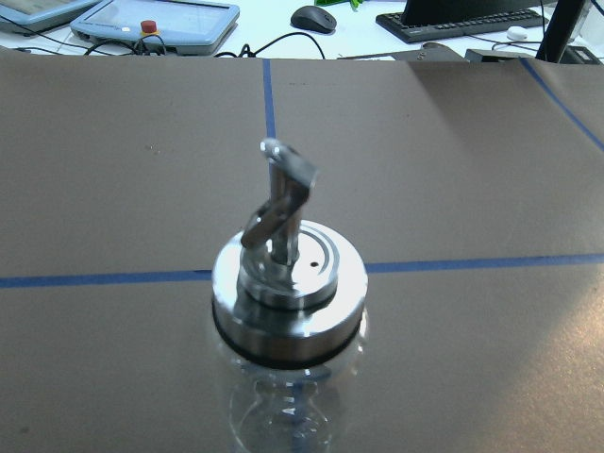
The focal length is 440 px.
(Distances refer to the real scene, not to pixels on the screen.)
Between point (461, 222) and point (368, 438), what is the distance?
0.23 m

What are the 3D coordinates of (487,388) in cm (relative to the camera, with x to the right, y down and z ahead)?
(12.5, 11.1, 29.5)

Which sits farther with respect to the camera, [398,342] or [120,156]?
[120,156]

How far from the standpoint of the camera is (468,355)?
31.2 cm

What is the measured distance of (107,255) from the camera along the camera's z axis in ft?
1.17

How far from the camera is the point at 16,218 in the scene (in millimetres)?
378

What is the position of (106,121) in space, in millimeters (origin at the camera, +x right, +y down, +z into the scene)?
(-223, -118, 494)

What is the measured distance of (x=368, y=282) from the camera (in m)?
0.35

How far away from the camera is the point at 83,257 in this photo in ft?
1.16

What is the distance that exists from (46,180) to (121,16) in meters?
0.64

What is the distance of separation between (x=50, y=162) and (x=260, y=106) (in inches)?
9.49

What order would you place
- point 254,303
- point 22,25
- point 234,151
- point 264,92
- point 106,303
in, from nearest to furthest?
point 254,303
point 106,303
point 234,151
point 264,92
point 22,25

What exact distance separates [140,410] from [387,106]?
44.9 cm

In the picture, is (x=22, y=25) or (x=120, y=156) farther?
(x=22, y=25)

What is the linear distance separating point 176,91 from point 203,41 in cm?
33.9

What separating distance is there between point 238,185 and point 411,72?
1.171 feet

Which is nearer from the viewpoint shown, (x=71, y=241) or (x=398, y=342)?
(x=398, y=342)

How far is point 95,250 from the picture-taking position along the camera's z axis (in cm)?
35.8

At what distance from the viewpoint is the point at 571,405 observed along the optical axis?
0.29 meters

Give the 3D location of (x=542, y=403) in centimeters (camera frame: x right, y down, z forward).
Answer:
(15.9, 11.9, 29.0)

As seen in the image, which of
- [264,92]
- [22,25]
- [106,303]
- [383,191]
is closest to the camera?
[106,303]

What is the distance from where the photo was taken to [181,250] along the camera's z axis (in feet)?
1.20

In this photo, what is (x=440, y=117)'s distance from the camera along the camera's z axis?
553 millimetres
